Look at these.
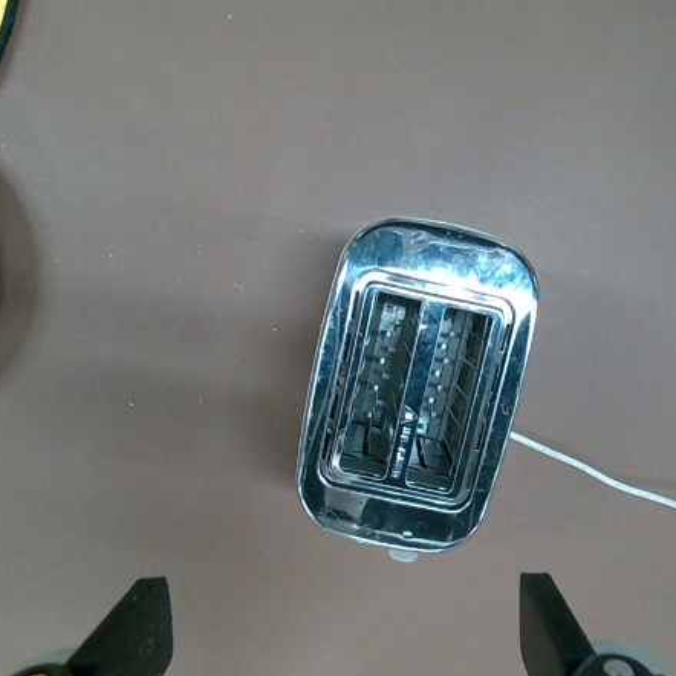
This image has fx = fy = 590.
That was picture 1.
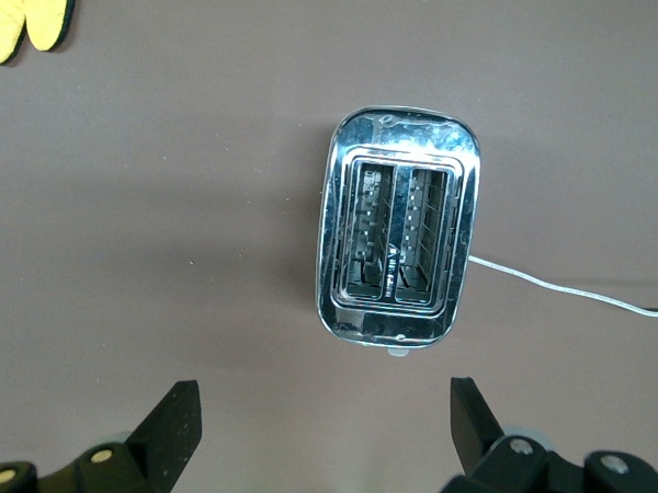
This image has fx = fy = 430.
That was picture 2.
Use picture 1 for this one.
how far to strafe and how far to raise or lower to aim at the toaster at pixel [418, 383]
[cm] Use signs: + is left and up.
-4, 2
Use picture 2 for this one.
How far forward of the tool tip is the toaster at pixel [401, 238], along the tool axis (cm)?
27
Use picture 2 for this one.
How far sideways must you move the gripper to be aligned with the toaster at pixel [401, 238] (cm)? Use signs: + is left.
-6
